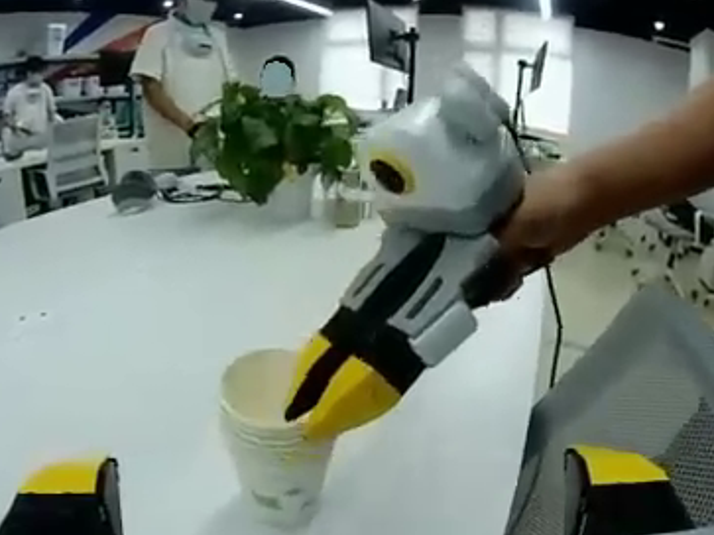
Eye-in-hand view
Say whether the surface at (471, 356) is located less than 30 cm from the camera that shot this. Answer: Nope.
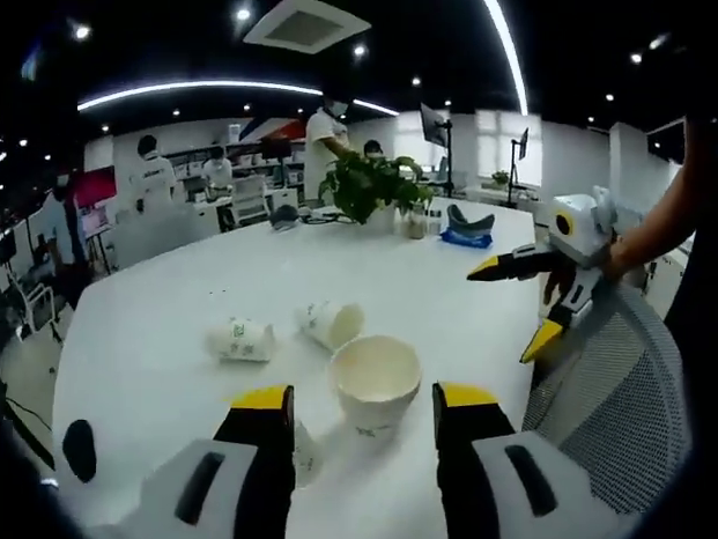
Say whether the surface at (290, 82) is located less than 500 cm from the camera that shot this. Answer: Yep.
